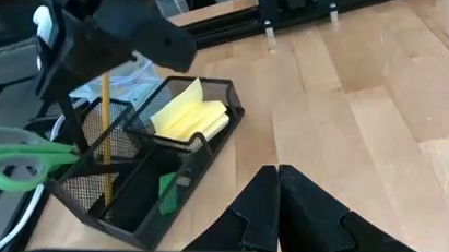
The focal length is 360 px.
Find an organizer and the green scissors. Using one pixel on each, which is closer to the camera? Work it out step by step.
Organizer: pixel (126, 195), depth ≈ 36.4 cm
Green scissors: pixel (12, 146), depth ≈ 29.5 cm
Comparison: 29.5 < 36.4
Closer: green scissors
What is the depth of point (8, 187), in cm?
26.3
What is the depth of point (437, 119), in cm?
36.7
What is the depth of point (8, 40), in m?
3.16
